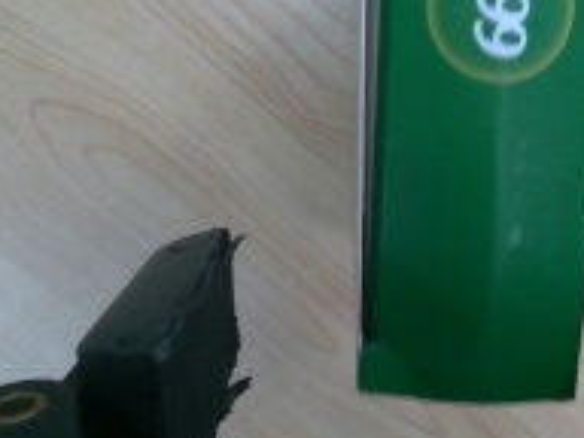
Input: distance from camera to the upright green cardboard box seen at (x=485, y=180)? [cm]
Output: about 7.3cm
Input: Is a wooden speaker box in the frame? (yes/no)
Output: no
